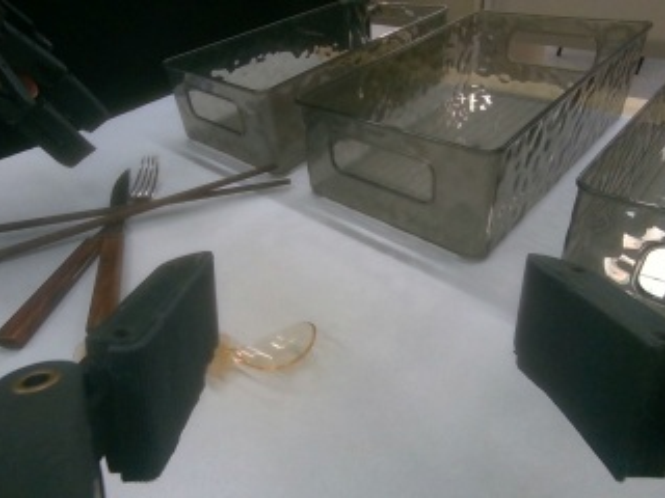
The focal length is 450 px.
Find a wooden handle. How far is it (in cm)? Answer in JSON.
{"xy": [23, 322], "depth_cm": 27.2}
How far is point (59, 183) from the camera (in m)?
0.423
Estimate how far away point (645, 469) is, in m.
0.069
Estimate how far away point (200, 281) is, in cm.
8.9
